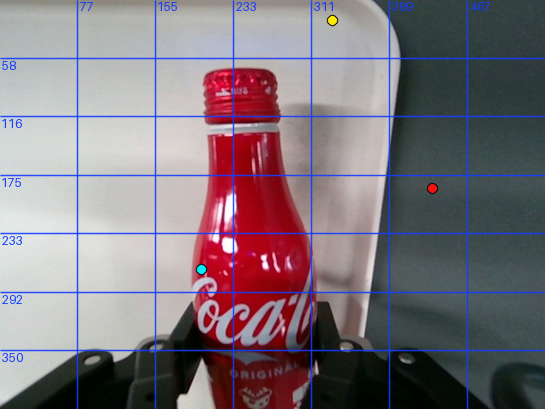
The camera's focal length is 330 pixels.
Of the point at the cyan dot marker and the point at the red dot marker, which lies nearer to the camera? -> In this photo, of the point at the cyan dot marker and the point at the red dot marker, the one closer to the camera is the point at the cyan dot marker.
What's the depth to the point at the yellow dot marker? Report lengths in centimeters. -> From the viewpoint of this photo, the point at the yellow dot marker is 16.2cm away.
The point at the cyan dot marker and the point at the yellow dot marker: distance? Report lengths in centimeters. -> Between the point at the cyan dot marker and the point at the yellow dot marker, the distance is 13.5cm.
